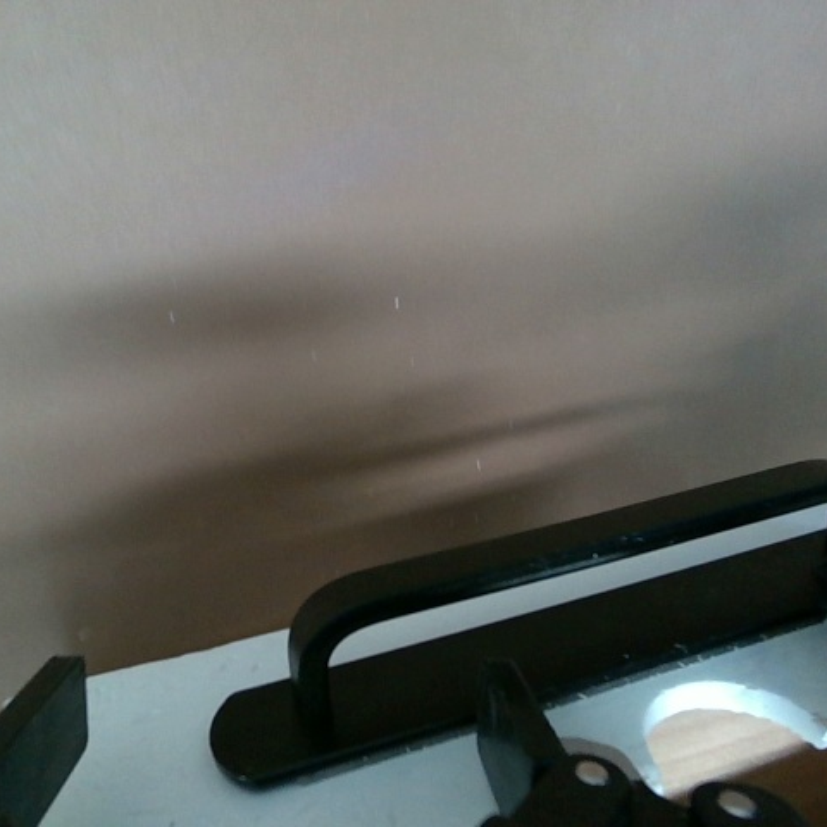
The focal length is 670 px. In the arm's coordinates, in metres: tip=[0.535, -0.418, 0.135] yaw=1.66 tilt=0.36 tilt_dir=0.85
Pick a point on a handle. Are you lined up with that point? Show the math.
Handle: pixel (366, 598)
Spot straight below the gripper: (223, 460)
Error right in the picture ≈ 0.026 m
Error up in the picture ≈ 0.007 m (measured in the arm's xy plane; from this camera angle, the point appears below the landing spot)
Picture right, in the arm's axes = (cos(yaw), sin(yaw)) = (cos(1.66), sin(1.66)) = (-0.089, 0.996)
Picture up, in the arm's axes = (-sin(yaw), cos(yaw)) = (-0.996, -0.089)
Move = error right × picture right + error up × picture up = 0.026 × (-0.089, 0.996) + 0.007 × (-0.996, -0.089) = (-0.009, 0.025) m
Goal = tip + move = (0.535, -0.418) + (-0.009, 0.025) = (0.526, -0.393) m
Length of the move = √((-0.009)² + 0.025²) = 0.027 m
Lined up (within 0.02 m)? 0.027 ≥ 0.02, so no
